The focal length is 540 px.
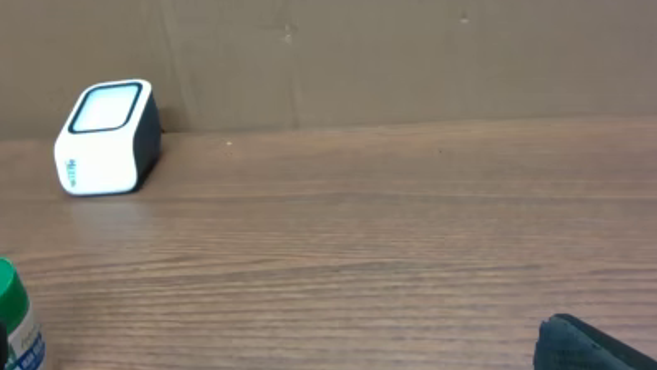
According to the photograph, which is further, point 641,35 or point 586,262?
point 641,35

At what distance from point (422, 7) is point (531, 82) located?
0.144m

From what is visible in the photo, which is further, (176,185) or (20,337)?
(176,185)

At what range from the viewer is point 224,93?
664 mm

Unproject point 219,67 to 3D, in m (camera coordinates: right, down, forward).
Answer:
(-0.135, -0.145, 0.648)

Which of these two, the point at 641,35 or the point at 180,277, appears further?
the point at 641,35

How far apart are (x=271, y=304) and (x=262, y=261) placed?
5.4 cm

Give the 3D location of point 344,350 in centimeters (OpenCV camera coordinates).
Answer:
(0.9, 10.3, 34.7)

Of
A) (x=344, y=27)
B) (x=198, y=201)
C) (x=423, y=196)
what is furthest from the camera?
(x=344, y=27)

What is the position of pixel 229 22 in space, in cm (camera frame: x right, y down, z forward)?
(-11.7, -19.2, 61.4)

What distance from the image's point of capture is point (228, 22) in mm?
615

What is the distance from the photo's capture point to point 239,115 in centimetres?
67.8

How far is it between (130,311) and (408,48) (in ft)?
1.295

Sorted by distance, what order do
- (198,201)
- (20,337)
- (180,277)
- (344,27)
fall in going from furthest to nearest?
(344,27) > (198,201) > (180,277) > (20,337)

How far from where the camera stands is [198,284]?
41.8 centimetres

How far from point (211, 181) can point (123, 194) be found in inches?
3.76

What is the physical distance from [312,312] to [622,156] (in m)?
0.335

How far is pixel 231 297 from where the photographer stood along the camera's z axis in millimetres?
401

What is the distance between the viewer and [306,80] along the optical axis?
0.637 meters

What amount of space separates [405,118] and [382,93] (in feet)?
0.135

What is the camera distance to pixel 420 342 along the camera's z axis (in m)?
0.348

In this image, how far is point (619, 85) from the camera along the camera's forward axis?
58.3cm

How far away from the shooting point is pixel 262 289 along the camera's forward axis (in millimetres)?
405
